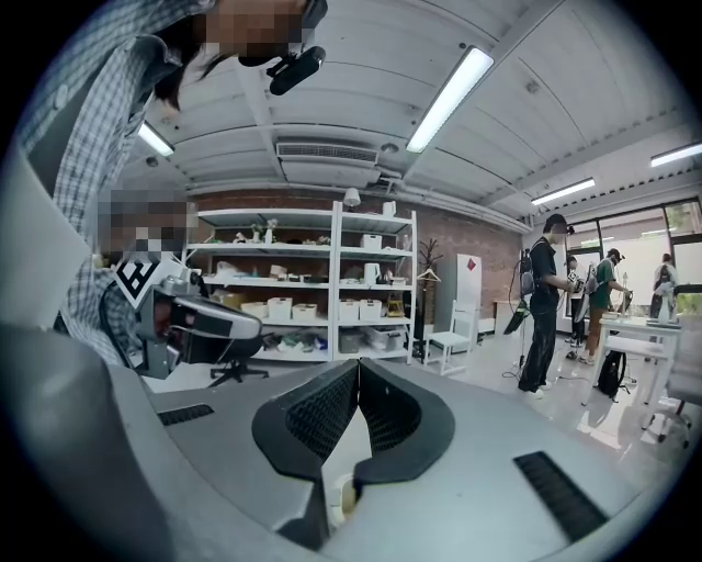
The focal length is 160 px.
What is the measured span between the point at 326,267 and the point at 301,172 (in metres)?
1.445

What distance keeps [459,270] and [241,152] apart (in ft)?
12.234

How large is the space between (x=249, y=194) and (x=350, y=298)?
2.433m

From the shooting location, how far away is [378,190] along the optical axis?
250.2cm

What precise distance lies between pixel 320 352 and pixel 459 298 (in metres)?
2.074

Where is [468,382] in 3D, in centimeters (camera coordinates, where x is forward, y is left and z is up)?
(144.2, -122.2, -113.6)

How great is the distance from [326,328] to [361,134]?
2707 mm

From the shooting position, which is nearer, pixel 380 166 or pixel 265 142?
pixel 265 142

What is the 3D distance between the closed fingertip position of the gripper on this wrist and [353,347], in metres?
1.975

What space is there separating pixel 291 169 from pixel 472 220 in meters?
3.547

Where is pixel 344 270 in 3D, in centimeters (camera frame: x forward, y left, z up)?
(247.6, 19.1, 13.2)

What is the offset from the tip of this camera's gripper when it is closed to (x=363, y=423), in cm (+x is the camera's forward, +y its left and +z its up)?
(91.4, -5.2, -103.7)

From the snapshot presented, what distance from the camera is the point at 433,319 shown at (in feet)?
9.082

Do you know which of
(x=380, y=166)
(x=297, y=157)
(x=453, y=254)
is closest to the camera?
(x=297, y=157)

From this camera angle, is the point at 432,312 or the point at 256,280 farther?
the point at 432,312

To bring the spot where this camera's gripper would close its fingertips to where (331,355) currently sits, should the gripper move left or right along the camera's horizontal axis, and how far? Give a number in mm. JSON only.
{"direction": "left", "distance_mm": 293}

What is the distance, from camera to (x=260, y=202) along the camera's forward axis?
2360 mm

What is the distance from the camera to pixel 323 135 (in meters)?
1.725

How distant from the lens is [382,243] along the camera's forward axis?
259.9 centimetres

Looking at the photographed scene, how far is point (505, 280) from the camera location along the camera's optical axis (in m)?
3.196

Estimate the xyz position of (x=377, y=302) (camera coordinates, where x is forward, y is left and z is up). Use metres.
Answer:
(1.901, -0.235, -0.269)

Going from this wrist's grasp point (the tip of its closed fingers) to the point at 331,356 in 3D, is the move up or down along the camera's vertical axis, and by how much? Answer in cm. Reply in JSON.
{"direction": "down", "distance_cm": 84.1}

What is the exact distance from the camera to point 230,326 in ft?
0.489

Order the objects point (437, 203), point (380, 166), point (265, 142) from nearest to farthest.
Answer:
point (265, 142), point (380, 166), point (437, 203)

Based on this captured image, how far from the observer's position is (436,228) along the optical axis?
112.32 inches

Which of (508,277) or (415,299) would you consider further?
(508,277)

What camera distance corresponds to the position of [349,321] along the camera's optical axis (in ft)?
6.182
